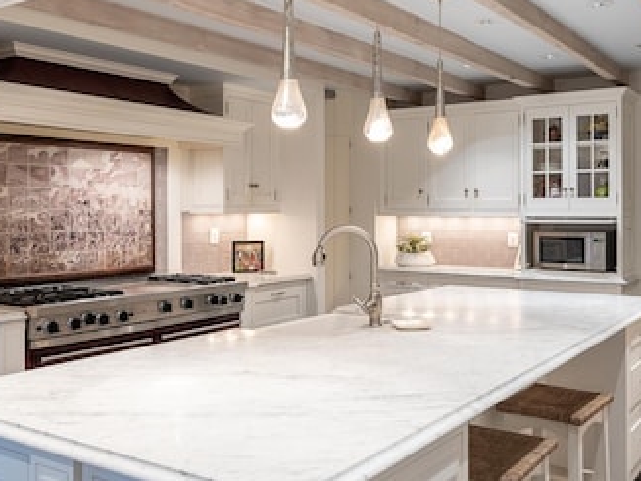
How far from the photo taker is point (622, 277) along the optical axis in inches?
206

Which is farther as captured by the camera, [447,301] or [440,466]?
[447,301]

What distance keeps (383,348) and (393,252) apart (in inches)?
162

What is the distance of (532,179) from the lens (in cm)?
565

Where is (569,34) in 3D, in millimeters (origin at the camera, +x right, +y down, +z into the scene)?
(1468, -1211, 4368)

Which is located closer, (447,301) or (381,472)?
(381,472)

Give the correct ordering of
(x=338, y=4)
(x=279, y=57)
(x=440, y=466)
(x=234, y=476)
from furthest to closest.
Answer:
(x=279, y=57) > (x=338, y=4) > (x=440, y=466) > (x=234, y=476)

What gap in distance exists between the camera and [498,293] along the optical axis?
13.5 feet

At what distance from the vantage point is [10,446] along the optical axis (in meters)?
1.71

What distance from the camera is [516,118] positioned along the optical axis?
5.74 m

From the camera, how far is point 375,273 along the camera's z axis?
3015 millimetres

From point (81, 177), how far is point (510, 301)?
8.82 ft

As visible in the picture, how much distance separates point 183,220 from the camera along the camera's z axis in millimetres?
5331

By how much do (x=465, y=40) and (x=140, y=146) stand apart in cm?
221

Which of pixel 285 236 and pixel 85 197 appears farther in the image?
pixel 285 236

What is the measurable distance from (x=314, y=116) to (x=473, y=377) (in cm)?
400

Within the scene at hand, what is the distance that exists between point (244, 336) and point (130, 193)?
2.51 metres

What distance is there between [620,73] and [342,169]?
239cm

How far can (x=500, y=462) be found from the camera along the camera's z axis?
2264 mm

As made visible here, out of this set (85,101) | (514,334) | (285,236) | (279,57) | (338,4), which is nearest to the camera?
(514,334)

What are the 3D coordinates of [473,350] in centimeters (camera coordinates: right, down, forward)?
(51, 36, 247)

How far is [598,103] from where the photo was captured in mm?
5324

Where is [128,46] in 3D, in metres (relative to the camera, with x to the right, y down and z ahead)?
(-1.00, -1.02, 3.99)
